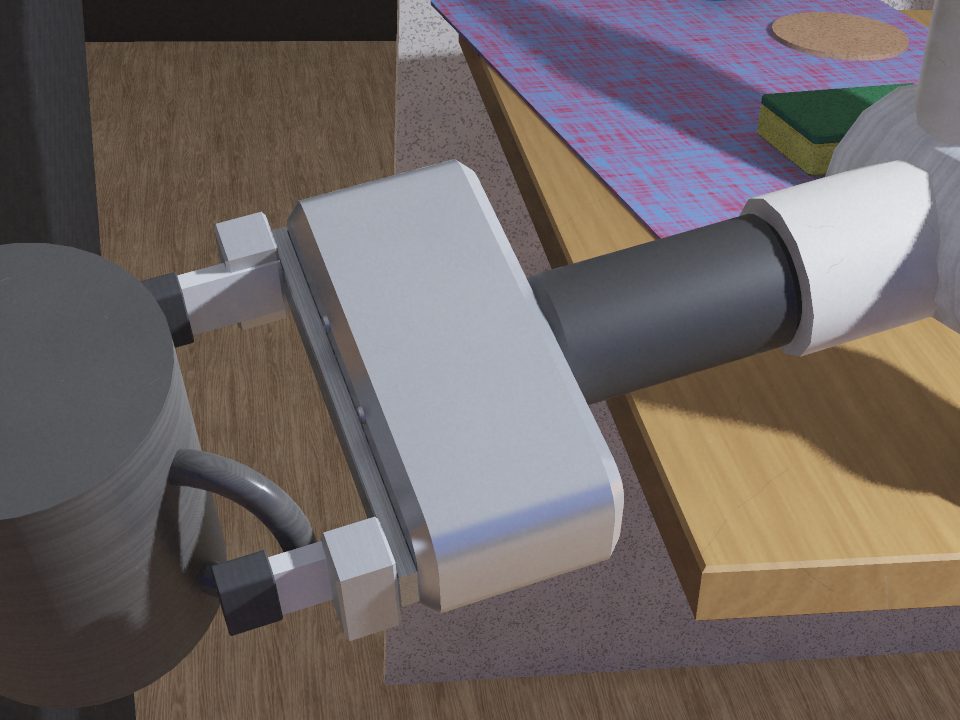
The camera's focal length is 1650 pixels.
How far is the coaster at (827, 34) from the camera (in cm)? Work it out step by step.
True span: about 9.9 cm
Edges: (772, 28), (907, 44)
Span in pixels = sqrt((907 - 772)^2 + (44 - 28)^2) = 136 px
Distance from the camera = focal length * true span / span in pixels = 1650 * 9.9 / 136 = 120.1 cm
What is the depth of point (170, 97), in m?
3.693
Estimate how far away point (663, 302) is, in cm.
47.9
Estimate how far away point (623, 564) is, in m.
1.958
